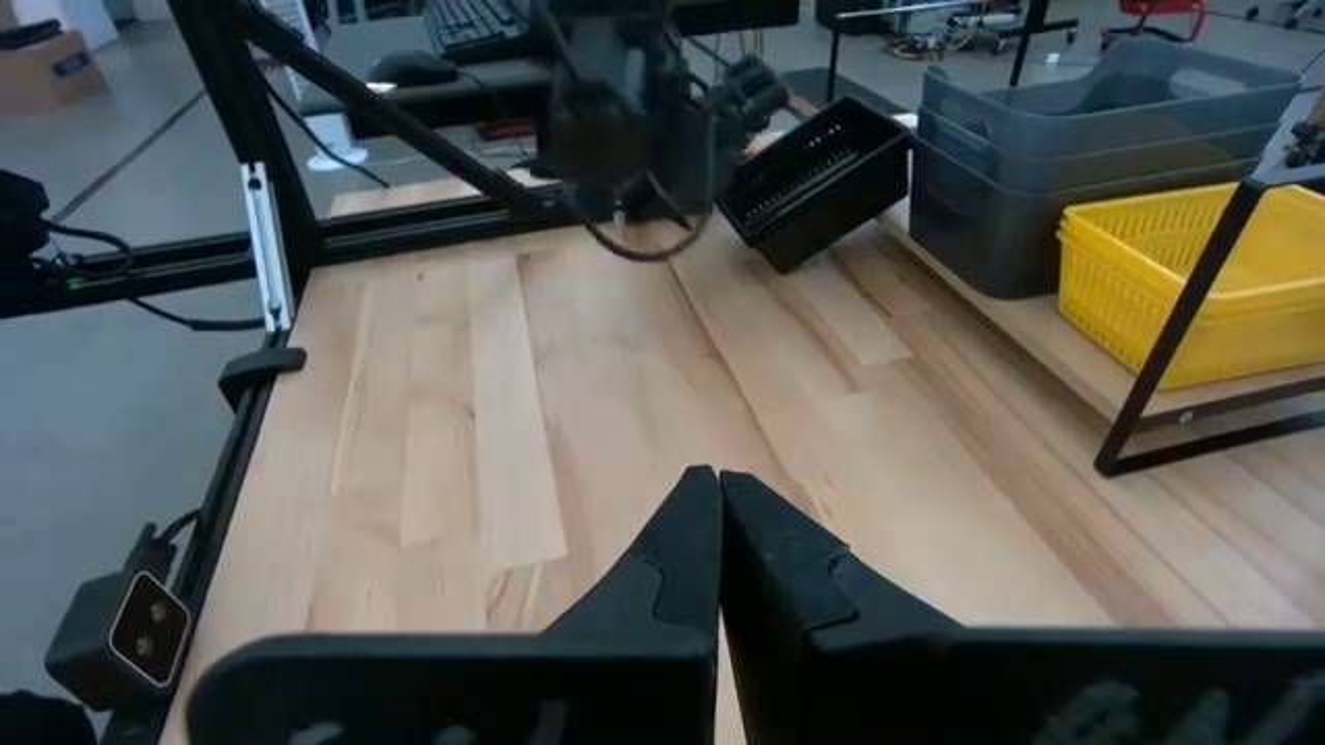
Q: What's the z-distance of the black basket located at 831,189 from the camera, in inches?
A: ~21.5 in.
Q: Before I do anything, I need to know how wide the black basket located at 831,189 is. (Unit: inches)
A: ~6.1 in.
